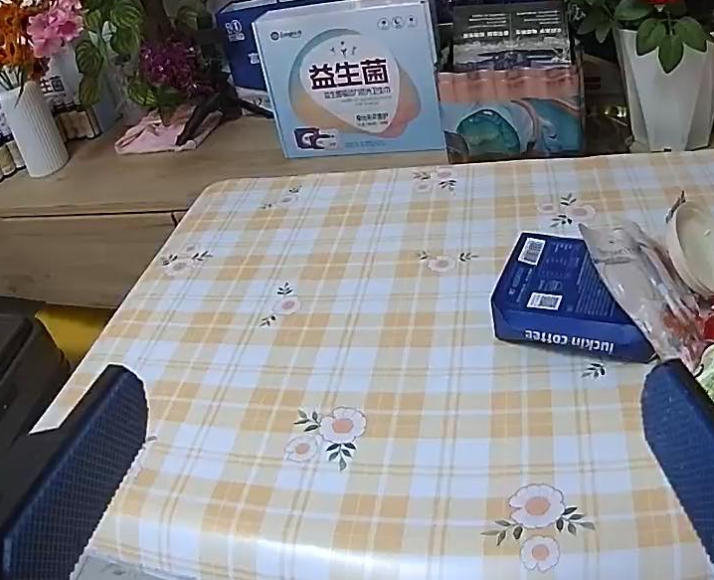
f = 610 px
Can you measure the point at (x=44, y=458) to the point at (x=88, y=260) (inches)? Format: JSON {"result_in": 44.5}
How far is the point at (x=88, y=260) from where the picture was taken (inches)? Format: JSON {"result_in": 43.7}
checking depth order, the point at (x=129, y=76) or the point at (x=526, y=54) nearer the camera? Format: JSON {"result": "point at (x=526, y=54)"}
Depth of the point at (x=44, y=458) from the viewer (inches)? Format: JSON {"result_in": 3.3}
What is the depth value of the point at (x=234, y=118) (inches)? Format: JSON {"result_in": 46.7}
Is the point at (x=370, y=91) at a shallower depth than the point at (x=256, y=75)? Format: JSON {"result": true}
